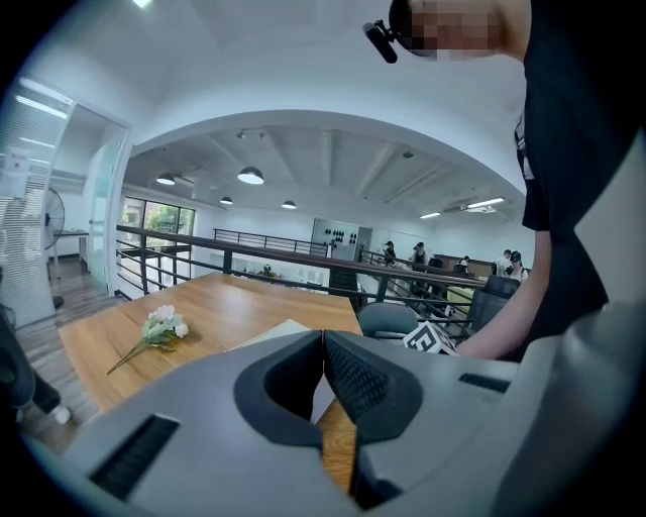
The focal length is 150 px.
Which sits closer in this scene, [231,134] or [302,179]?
[231,134]

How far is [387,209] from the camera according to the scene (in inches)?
241.53

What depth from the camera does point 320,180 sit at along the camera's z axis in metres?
5.92

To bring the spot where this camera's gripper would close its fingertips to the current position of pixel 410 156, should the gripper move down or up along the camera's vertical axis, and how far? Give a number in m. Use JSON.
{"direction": "up", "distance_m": 1.964}

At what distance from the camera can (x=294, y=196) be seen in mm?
6077

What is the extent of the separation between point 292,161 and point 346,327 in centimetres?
550.1

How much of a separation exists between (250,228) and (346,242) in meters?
4.21

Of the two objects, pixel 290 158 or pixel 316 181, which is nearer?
pixel 290 158

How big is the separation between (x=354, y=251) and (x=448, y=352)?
634.3cm

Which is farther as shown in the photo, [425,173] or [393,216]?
[393,216]

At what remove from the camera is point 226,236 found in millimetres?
6283

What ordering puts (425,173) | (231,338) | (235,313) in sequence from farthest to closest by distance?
(425,173) → (235,313) → (231,338)

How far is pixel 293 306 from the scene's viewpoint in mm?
784

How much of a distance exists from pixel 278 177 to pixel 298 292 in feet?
20.35

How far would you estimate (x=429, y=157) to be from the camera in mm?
2882

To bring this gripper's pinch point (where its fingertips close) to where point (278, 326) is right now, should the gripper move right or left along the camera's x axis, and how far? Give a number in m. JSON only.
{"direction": "left", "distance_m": 0.155}

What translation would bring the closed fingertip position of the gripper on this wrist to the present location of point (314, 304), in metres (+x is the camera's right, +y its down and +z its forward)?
(-0.062, 0.217, 0.749)

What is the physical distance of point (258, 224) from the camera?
622.5cm

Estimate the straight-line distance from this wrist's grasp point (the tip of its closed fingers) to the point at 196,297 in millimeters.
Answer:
817

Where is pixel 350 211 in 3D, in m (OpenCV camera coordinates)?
(1.130, -1.940, 6.162)

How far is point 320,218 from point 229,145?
13.652ft

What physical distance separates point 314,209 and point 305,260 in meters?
5.42

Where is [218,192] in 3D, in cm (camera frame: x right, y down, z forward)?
(-432.9, -270.3, 527.0)

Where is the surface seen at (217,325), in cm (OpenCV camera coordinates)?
(-39.7, 25.4, 47.6)

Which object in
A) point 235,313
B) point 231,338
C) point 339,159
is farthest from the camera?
point 339,159

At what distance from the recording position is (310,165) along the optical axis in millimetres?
4820

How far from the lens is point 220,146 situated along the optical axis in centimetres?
324.4
